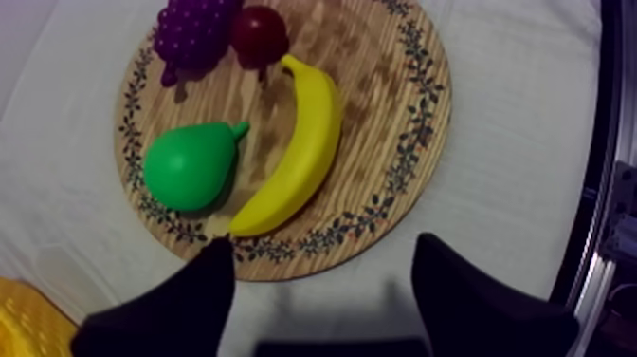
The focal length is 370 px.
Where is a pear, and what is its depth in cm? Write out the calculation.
Location: (190, 166)
Opposite edges: (195, 124), (195, 213)
Size in pixels = 213 - 124 = 89 px
Actual size ~ 7.3 cm
Depth = focal length * actual size / size in pixels = 370 * 7.3 / 89 = 30.3 cm
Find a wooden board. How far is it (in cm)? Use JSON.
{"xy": [379, 114], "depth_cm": 30.4}
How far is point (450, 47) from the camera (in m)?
0.307
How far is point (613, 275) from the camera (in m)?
0.238
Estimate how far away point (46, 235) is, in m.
0.368
